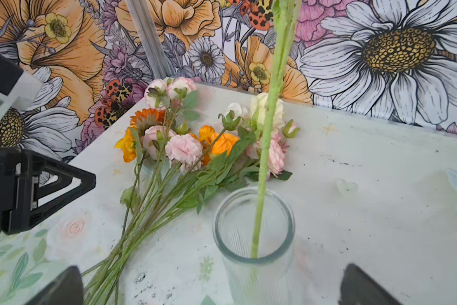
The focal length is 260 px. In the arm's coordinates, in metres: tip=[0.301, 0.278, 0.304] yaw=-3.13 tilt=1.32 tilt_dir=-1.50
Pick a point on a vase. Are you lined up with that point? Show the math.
Vase: at (266, 286)
Going straight down, the gripper lands: below the image
Gap right in the image: about 0.017 m
Gap up in the image: about 0.044 m
Image right, in the arm's axes = (cos(yaw), sin(yaw)) = (cos(-3.13), sin(-3.13)) = (-1.000, -0.012)
Image up, in the arm's axes = (-sin(yaw), cos(yaw)) = (0.012, -1.000)
Move = gap right * image right + gap up * image up = 0.017 * (-1.000, -0.012) + 0.044 * (0.012, -1.000) = (-0.016, -0.044) m
Target = tip + move = (0.301, 0.278) + (-0.016, -0.044) = (0.285, 0.234) m
Distance to move = sqrt((-0.016)^2 + (-0.044)^2) = 0.047 m
Lined up (within 0.02 m)? 0.047 >= 0.02, so no
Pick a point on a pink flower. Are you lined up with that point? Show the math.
Pink flower: at (183, 146)
Going straight down, the gripper lands: below the image
Gap right in the image: about -0.103 m
Gap up in the image: about 0.317 m
Image right, in the arm's axes = (cos(yaw), sin(yaw)) = (cos(-3.13), sin(-3.13)) = (-1.000, -0.012)
Image up, in the arm's axes = (-sin(yaw), cos(yaw)) = (0.012, -1.000)
Move = gap right * image right + gap up * image up = -0.103 * (-1.000, -0.012) + 0.317 * (0.012, -1.000) = (0.107, -0.316) m
Target = tip + move = (0.301, 0.278) + (0.107, -0.316) = (0.408, -0.038) m
Distance to move = sqrt(0.107^2 + (-0.316)^2) = 0.334 m
Lined up (within 0.02 m)? 0.334 >= 0.02, so no
